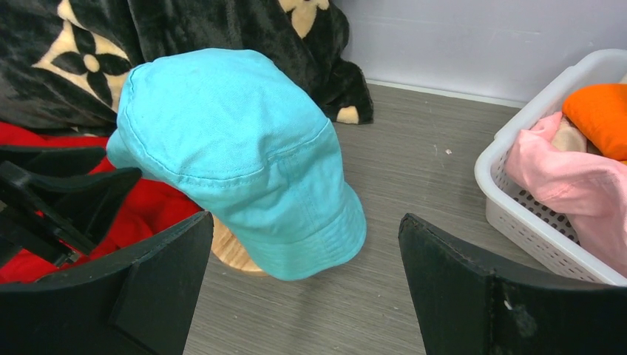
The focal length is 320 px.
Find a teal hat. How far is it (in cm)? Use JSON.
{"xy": [225, 133], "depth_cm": 20.7}
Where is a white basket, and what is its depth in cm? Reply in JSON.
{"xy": [538, 228], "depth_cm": 26.8}
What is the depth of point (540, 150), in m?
0.29
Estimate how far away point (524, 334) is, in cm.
6.3
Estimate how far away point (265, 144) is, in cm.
21.3
